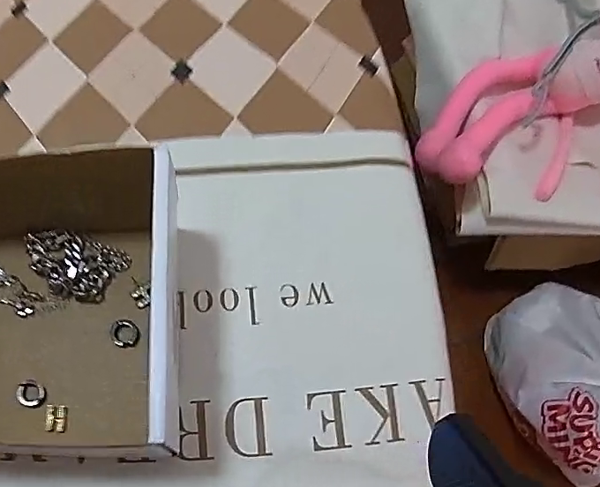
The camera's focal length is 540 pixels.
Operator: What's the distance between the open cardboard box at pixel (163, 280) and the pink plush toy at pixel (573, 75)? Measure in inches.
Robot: 26.1 in
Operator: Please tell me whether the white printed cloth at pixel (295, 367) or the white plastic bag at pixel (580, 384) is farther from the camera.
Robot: the white plastic bag
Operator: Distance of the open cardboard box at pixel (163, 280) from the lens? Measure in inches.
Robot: 7.5 in
